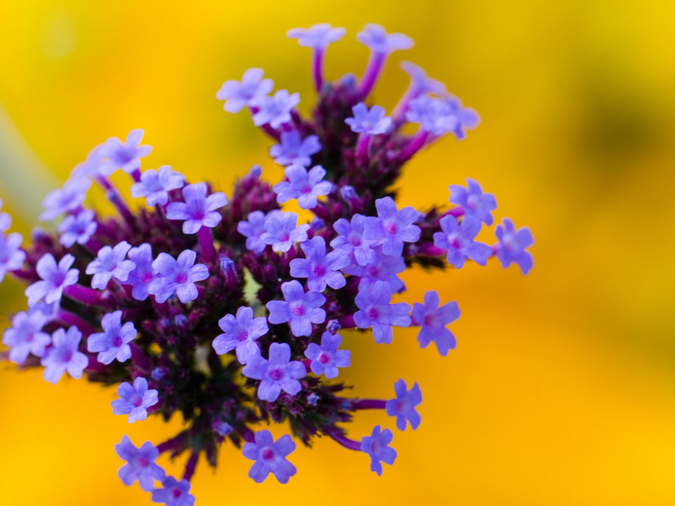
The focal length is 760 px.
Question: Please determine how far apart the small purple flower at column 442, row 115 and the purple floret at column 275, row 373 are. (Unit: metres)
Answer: 0.033 m

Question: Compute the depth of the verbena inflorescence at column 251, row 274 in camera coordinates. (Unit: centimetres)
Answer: 7.2 cm

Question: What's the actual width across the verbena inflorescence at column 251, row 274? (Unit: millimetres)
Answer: 48 mm

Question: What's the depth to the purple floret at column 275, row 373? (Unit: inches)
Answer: 2.5 in

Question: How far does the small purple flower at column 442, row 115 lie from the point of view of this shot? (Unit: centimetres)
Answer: 7.7 cm

